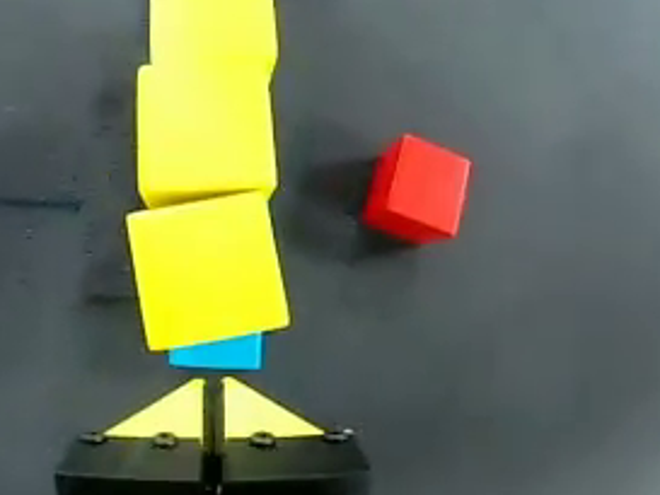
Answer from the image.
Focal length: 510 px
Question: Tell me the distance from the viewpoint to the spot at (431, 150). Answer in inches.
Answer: Around 7.4in.

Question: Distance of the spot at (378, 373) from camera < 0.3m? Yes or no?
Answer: Yes.

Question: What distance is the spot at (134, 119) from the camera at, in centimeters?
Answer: Around 19.1cm.

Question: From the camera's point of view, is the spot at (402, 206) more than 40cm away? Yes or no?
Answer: No.

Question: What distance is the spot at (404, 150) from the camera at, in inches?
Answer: Around 7.3in.

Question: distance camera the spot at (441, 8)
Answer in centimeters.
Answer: Around 23.4cm.

